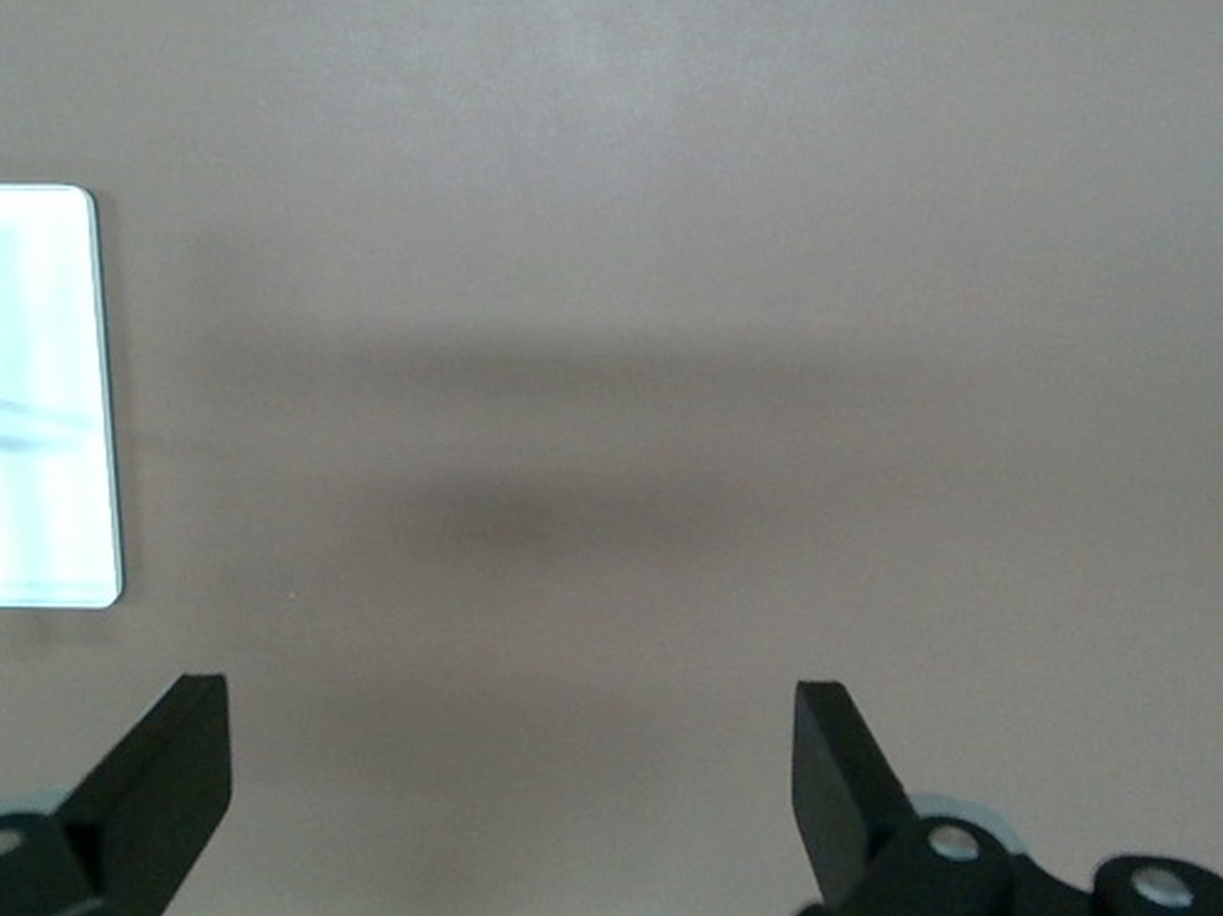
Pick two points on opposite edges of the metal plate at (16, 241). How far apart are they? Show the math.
Real size ≈ 23.7 cm
Edges: (1, 188), (78, 606)
Size in the image = √((78 − 1)² + (606 − 188)²) = 425 px
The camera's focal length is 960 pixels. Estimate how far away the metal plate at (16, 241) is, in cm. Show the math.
Depth = focal length × real size ÷ size in the image = 960 × 23.7 ÷ 425 = 53.5 cm
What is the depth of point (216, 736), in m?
0.147
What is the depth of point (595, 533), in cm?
54.4
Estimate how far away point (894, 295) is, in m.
0.519
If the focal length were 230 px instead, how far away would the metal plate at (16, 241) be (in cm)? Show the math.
Depth = focal length × real size ÷ size in the image = 230 × 23.7 ÷ 425 = 12.8 cm
